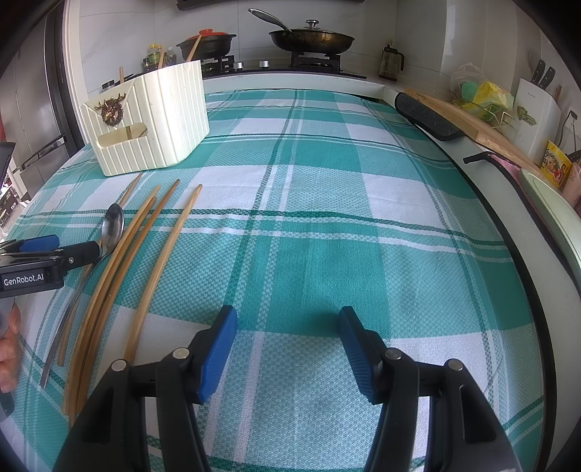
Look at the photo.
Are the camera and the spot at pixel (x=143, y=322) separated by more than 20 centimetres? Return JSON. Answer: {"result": false}
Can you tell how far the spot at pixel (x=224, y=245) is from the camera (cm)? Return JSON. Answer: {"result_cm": 15.5}
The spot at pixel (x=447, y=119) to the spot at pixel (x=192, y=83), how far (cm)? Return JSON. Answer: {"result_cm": 37.6}
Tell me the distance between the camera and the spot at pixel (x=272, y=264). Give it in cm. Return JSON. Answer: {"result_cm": 14.6}
